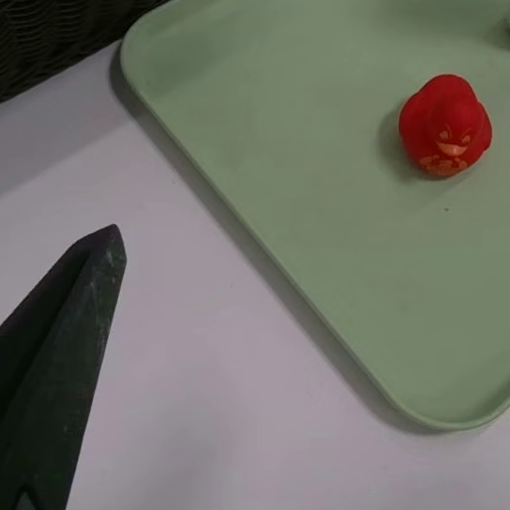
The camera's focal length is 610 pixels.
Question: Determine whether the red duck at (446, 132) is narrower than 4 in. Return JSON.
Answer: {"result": true}

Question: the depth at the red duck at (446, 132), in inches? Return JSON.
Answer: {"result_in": 11.1}

